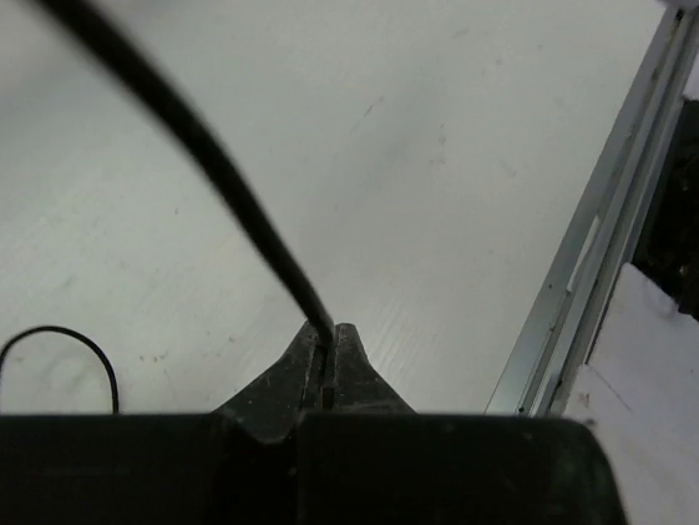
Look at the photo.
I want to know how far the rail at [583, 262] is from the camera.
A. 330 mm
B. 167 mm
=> A.
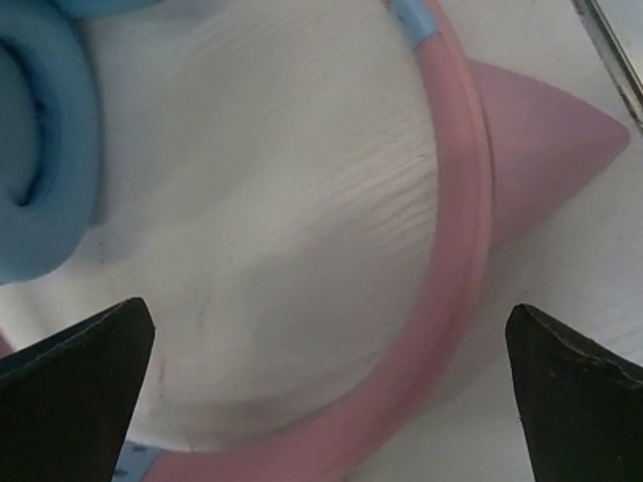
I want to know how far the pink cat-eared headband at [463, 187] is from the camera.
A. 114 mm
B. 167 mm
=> B.
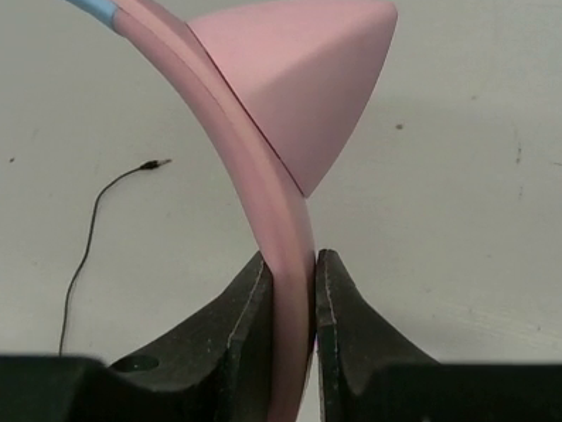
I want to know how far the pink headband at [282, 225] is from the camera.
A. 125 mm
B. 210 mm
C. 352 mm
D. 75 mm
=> A.
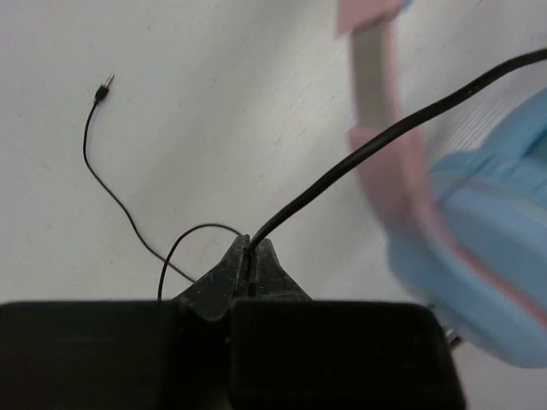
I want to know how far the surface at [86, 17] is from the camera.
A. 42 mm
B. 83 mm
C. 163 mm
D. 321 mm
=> D.
